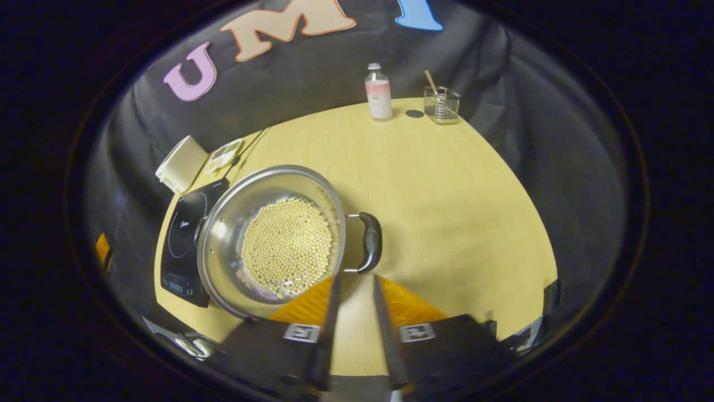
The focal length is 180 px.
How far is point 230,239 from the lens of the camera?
0.281 m

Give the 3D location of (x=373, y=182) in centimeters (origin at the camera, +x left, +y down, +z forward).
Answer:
(-2.9, -4.9, 32.8)

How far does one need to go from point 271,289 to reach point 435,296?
254 mm

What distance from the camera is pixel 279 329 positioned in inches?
2.34

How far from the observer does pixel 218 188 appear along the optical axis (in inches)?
12.95

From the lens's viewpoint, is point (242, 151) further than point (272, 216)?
Yes

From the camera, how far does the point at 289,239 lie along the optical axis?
0.287 m

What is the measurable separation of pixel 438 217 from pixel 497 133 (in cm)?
78.5

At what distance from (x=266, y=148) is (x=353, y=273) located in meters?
0.475

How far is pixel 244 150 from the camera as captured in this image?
0.462 m

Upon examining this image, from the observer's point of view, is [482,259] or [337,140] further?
[337,140]

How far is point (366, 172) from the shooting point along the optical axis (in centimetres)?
34.6

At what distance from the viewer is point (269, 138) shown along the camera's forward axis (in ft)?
1.648

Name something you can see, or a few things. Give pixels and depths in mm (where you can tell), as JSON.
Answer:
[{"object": "pot", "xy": [273, 240], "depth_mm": 290}, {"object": "wire cup", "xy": [440, 104]}, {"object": "bottle", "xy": [378, 91], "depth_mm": 361}]

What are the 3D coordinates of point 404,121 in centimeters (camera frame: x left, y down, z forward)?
(-12.7, -25.7, 42.6)

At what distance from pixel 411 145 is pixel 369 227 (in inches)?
10.45

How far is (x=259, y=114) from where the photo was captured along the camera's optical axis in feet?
1.633

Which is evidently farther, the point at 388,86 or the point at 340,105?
the point at 340,105
